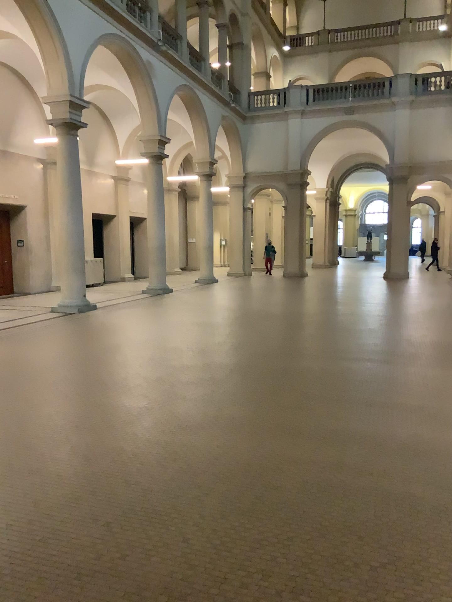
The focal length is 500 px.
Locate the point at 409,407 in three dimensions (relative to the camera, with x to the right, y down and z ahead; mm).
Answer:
(1696, 1034, 4598)

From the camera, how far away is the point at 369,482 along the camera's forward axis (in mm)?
3219

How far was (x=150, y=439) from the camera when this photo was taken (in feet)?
12.8

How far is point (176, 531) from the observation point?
8.81 feet

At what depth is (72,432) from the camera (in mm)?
4051

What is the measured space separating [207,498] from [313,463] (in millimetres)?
867

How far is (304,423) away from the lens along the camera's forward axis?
4.25 metres

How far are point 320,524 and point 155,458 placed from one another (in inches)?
51.5

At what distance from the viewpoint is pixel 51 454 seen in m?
3.66

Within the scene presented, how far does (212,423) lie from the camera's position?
425cm

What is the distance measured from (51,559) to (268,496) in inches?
50.0

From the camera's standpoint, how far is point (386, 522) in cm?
277

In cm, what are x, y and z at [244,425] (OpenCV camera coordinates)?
(17, 110, 420)

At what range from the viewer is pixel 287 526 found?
273 cm

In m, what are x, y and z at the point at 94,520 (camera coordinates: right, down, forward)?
(-0.73, 1.26, 2.80)
